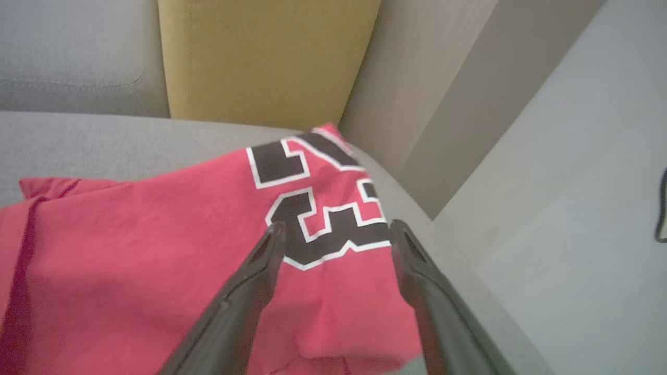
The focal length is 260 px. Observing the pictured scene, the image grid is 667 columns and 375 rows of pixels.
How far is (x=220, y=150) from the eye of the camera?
0.27m

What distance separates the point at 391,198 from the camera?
1.097 feet

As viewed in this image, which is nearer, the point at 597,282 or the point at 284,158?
the point at 284,158

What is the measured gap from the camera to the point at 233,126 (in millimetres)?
335

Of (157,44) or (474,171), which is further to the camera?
(474,171)

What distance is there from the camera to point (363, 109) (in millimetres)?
496

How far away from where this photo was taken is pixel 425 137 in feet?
1.37

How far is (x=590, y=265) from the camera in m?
0.42

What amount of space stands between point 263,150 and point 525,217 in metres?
0.56

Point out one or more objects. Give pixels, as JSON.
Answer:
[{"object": "garment", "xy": [156, 250]}]

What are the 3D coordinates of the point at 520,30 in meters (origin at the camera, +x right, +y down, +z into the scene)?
(0.259, -0.248, 0.342)

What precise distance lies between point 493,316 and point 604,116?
416 millimetres

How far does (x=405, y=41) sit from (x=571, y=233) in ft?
1.45

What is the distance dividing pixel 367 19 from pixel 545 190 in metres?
0.45

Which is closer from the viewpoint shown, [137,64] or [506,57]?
[506,57]

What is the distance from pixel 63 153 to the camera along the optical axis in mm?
194

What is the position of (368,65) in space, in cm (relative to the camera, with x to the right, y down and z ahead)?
(6.3, -26.5, 47.3)

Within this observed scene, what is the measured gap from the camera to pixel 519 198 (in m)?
0.51
